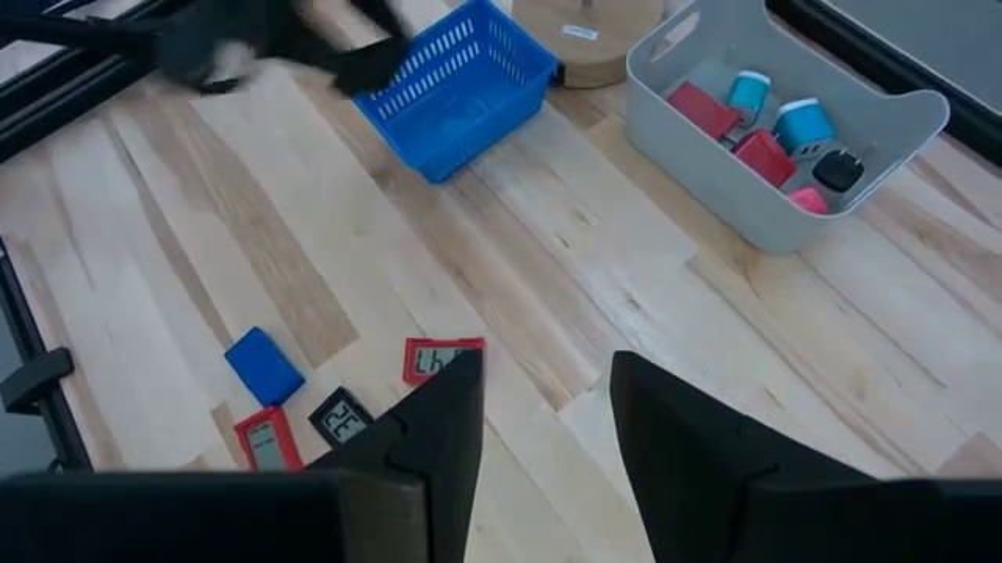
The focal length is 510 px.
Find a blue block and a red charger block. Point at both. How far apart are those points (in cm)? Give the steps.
Blue block: pixel (270, 376), depth ~ 39.7 cm
Red charger block: pixel (714, 118), depth ~ 41.6 cm
Gap across the image ~ 41.4 cm
Depth gap = 41.6 - 39.7 = 1.9 cm
Straight-line distance = sqrt(gap across the image**2 + depth gap**2) = sqrt(41.4**2 + 1.9**2) = 41.4 cm
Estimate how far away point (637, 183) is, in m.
0.44
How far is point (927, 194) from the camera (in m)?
0.41
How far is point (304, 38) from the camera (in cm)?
29.4
